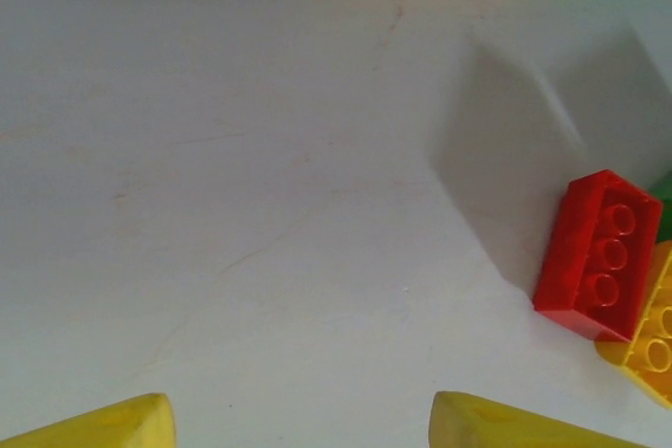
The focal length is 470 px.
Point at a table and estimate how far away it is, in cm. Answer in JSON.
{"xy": [211, 196], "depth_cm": 16.8}
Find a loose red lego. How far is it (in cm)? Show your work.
Position in the image: (598, 253)
Edge pixels: (579, 332), (622, 179)
Apparent size = √((622 - 579)² + (332 - 179)²) = 159 px
True size ≈ 6.6 cm
Depth = focal length × true size / apparent size = 470 × 6.6 / 159 = 19.5 cm
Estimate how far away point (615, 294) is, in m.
0.18
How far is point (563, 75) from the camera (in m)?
0.22
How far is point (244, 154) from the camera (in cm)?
17.4
